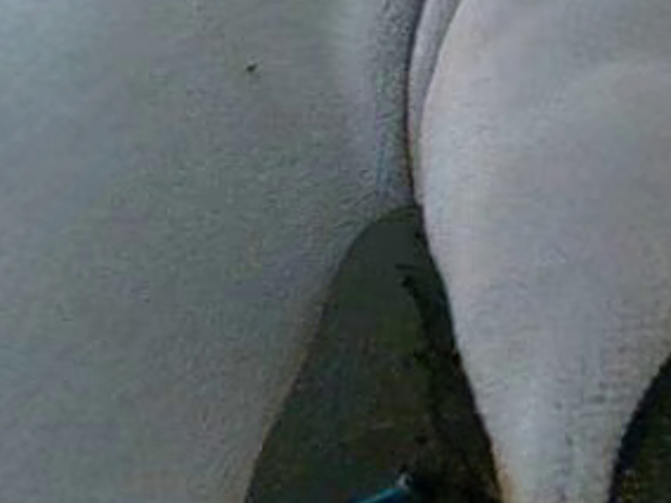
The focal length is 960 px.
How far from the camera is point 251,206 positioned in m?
0.099

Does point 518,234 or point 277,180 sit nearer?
point 518,234

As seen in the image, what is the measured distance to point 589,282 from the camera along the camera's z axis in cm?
6.8

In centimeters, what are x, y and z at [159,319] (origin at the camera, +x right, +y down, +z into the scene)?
(-1.6, 0.6, 9.2)

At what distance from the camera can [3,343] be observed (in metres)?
0.089

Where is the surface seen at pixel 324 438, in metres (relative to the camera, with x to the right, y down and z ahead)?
(-0.001, 0.013, 0.067)

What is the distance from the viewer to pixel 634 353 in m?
0.066

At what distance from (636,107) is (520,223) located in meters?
0.017

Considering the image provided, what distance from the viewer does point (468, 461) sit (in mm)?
63

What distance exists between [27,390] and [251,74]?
4.1cm

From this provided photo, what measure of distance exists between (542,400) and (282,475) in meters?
0.018

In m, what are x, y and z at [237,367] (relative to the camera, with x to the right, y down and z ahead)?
(-0.009, 0.011, 0.091)

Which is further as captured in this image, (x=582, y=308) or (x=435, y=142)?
(x=435, y=142)

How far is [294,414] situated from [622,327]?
2.4 cm

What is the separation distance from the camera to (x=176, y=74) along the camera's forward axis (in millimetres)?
105

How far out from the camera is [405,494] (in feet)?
0.198

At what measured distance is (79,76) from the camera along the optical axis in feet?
0.336

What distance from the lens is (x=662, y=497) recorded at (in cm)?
6.2

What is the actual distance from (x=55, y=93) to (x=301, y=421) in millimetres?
50

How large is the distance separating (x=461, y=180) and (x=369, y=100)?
0.030 meters
